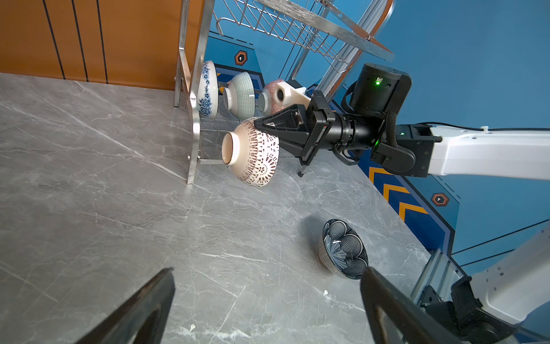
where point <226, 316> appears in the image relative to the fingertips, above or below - below
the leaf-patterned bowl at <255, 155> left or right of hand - left
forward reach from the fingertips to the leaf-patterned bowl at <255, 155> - 7.8 inches
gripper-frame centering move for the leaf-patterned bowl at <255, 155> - 0.8 inches left / 0.9 inches down
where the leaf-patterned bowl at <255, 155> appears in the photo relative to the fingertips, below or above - above
